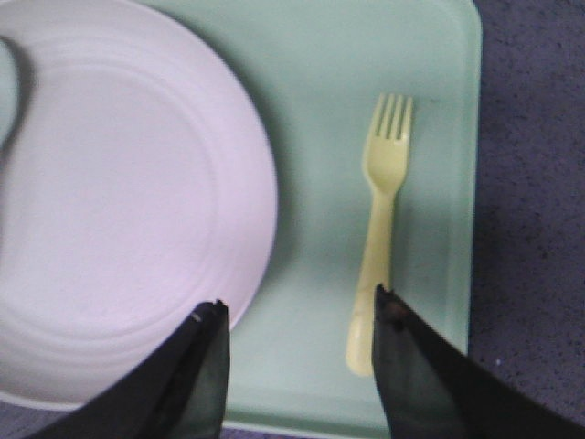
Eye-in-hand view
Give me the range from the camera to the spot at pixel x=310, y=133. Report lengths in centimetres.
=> Around 26.4 centimetres.
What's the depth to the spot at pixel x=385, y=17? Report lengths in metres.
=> 0.265 metres.
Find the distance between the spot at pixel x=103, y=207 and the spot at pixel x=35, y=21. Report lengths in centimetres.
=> 11.9 centimetres
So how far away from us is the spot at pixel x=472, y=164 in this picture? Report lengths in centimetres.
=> Estimated at 25.5 centimetres.
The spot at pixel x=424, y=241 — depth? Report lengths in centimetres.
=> The spot at pixel x=424, y=241 sits about 25.6 centimetres away.
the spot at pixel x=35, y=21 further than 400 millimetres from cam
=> No
